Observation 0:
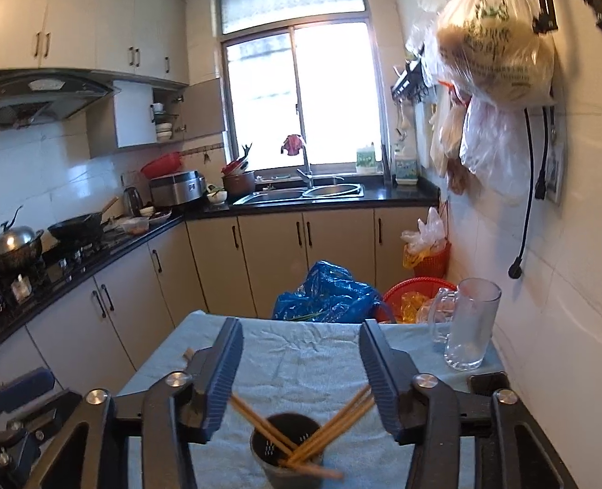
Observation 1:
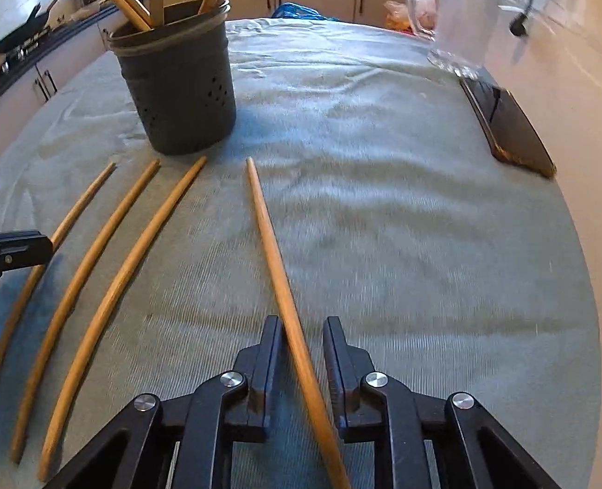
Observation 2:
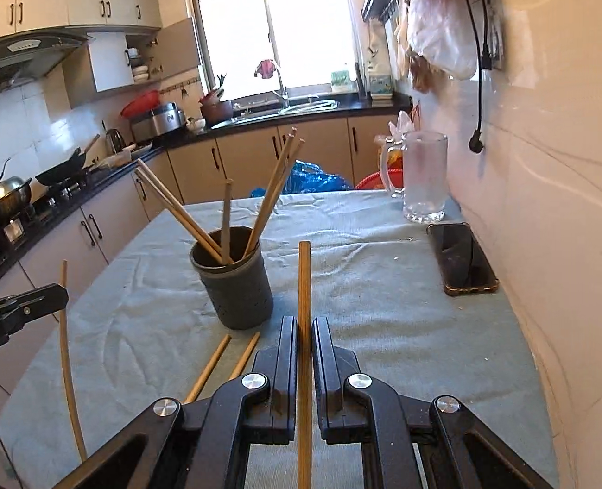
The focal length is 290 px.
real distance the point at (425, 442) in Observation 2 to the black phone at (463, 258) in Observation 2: 0.37 metres
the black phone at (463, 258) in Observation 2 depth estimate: 0.37 metres
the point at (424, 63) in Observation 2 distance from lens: 0.79 metres
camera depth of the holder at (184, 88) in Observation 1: 0.15 metres
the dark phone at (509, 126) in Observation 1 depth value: 0.22 metres
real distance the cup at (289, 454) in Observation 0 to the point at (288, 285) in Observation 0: 1.39 metres
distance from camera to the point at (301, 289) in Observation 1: 0.14 metres
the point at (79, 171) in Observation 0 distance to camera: 1.31 metres
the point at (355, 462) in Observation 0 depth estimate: 0.30 metres
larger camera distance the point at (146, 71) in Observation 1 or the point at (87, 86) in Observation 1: the point at (87, 86) in Observation 1
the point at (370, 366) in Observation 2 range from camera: 0.26 metres
